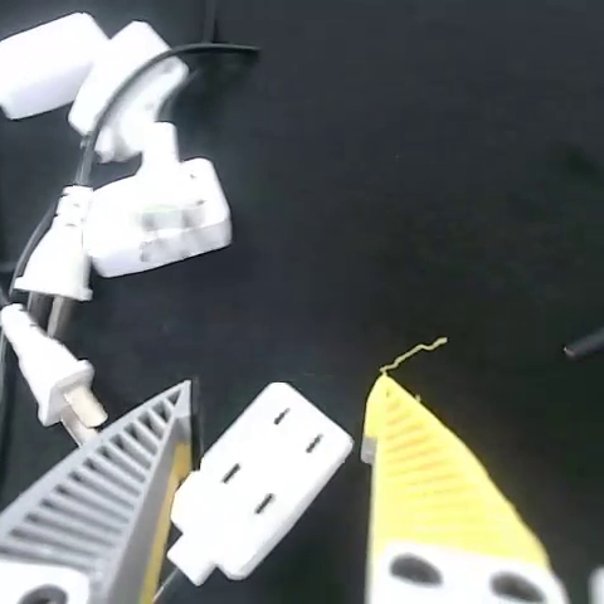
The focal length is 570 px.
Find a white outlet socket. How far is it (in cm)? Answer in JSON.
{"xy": [262, 497], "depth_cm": 15.6}
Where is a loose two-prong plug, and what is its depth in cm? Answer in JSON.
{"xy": [48, 378], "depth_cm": 17.2}
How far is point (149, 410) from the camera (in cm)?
11.1
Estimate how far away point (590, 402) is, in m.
0.191
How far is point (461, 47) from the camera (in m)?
0.267
